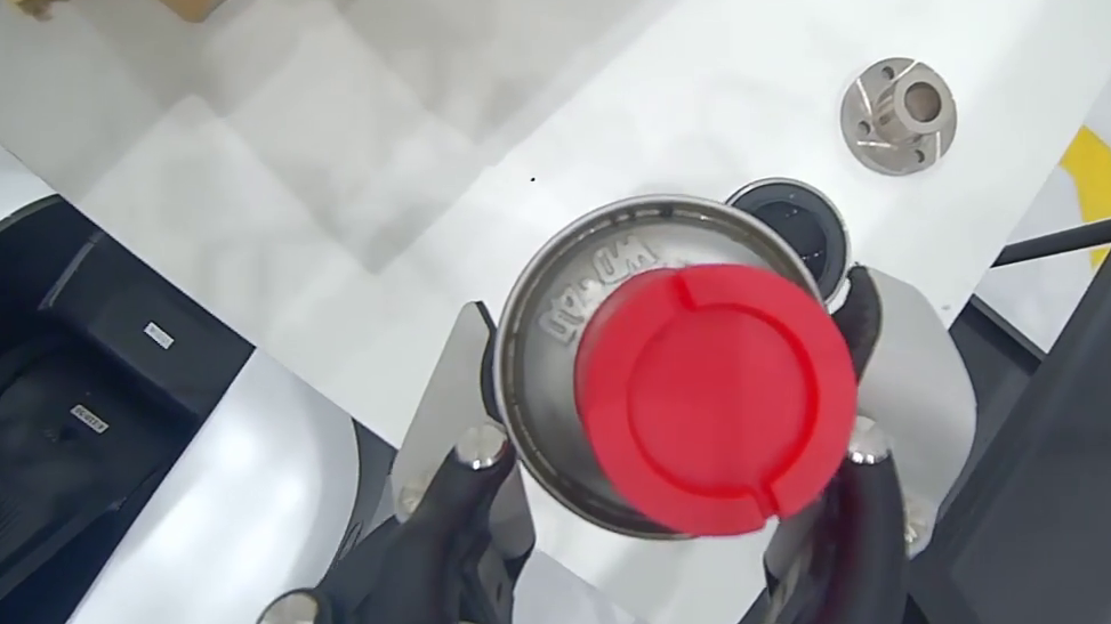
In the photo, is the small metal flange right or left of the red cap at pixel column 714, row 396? right
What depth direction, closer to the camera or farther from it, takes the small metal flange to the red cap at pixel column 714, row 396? closer
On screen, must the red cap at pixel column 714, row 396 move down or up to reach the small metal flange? up
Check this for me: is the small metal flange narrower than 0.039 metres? no
